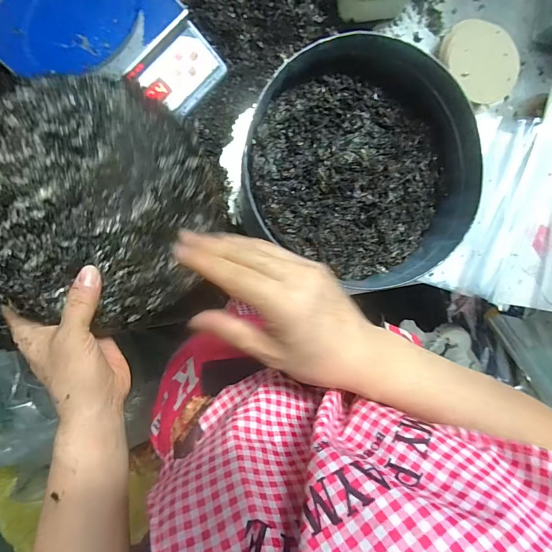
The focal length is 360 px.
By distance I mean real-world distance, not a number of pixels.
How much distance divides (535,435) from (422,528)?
17.3cm

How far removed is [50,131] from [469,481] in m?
0.363

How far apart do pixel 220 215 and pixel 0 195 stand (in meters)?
0.186

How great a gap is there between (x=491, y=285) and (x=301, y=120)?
2.074ft

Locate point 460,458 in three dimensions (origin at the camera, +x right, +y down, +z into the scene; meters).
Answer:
(0.110, 0.109, 0.217)

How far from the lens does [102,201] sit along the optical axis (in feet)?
1.004

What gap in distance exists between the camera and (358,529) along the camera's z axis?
17.4 cm

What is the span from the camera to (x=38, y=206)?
27.4 centimetres

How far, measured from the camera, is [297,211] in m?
0.359

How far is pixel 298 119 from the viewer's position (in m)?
0.344

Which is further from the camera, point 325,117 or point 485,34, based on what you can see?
point 485,34

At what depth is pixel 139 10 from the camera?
58.4 cm

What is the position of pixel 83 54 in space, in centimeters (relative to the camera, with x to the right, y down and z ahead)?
(-30.8, -35.4, 58.0)

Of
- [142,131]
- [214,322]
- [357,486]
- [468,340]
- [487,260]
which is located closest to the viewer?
[357,486]

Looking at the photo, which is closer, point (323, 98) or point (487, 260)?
point (323, 98)

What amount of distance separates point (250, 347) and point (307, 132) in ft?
0.708

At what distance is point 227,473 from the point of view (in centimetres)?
21.7

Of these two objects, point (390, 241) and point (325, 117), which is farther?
point (390, 241)

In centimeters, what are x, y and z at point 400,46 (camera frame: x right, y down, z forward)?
(10.9, -20.2, 31.9)

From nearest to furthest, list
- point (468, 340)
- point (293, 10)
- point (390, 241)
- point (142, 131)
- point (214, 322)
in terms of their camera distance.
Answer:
point (214, 322) → point (142, 131) → point (390, 241) → point (293, 10) → point (468, 340)

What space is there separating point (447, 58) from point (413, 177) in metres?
0.521

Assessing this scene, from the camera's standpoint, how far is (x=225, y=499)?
202 mm

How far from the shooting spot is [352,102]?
0.356 m
